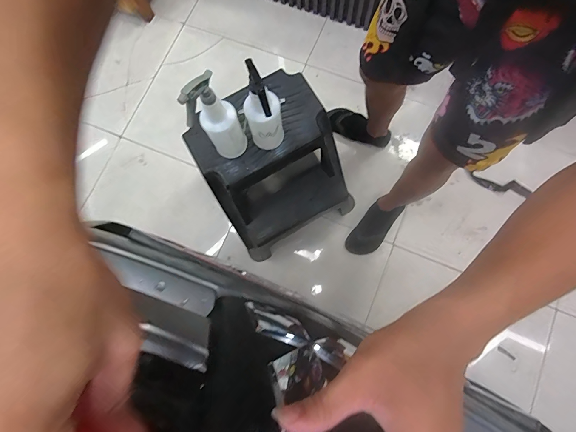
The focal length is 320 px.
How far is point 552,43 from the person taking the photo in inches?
16.56

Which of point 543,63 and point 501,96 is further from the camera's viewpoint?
point 501,96

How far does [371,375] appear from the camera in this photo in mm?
207

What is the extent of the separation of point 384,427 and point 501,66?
527mm

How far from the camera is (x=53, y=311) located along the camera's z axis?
0.423 feet

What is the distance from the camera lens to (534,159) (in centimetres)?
118.8

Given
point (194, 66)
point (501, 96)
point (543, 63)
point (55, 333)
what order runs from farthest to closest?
point (194, 66) → point (501, 96) → point (543, 63) → point (55, 333)

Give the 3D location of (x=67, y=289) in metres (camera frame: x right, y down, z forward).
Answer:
(-0.092, 0.031, 0.136)

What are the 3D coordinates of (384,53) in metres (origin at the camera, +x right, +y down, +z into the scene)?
(0.208, -0.348, 0.690)

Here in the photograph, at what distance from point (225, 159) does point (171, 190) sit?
0.574 meters

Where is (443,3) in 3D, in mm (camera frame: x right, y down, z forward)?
(255, -348, 524)

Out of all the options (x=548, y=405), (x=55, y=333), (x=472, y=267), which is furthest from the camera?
(x=548, y=405)

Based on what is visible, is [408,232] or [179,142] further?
[179,142]

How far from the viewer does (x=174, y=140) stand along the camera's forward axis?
1369mm

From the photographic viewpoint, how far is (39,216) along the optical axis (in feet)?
0.452

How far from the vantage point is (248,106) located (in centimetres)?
72.6

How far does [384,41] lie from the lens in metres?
0.666

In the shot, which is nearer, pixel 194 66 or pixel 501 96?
pixel 501 96

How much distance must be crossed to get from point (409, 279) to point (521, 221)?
0.945 meters

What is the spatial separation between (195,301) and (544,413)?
4.564 ft

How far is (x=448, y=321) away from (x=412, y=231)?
3.494 feet

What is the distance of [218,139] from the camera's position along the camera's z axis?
0.864m

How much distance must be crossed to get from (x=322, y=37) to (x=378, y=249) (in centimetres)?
97.0
